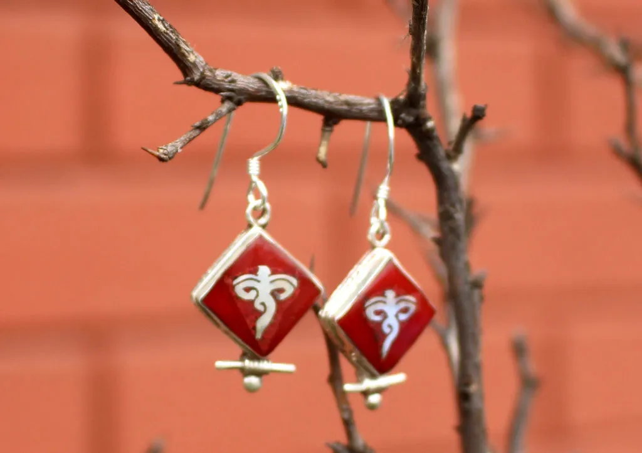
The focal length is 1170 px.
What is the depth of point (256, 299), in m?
0.16
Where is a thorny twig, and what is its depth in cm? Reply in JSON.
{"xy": [191, 133], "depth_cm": 13.3}
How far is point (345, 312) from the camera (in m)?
0.16
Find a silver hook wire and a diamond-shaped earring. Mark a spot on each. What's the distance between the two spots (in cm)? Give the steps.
Silver hook wire: pixel (256, 161), depth ~ 15.9 cm
Diamond-shaped earring: pixel (258, 282), depth ~ 15.9 cm
Difference across the image ~ 1.6 cm
Depth difference = 15.9 - 15.9 = 0.0 cm
Straight-line distance = sqrt(difference across the image**2 + depth difference**2) = sqrt(1.6**2 + 0.0**2) = 1.6 cm
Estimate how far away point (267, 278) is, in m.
0.16
